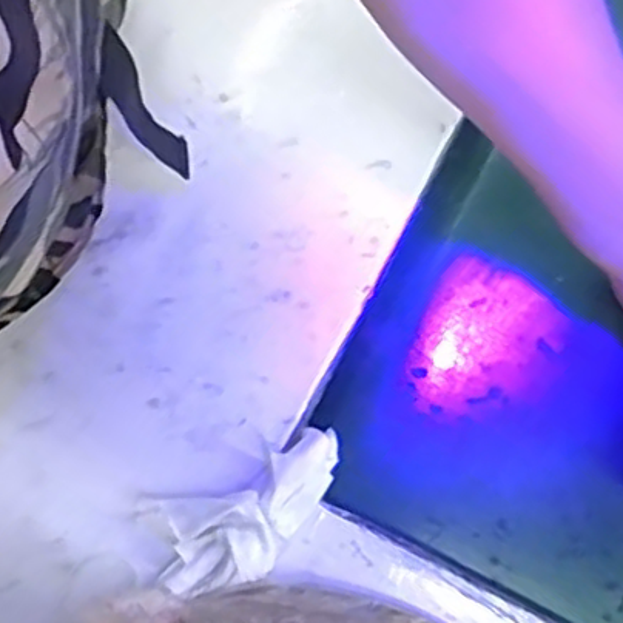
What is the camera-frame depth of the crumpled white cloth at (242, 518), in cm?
52.0
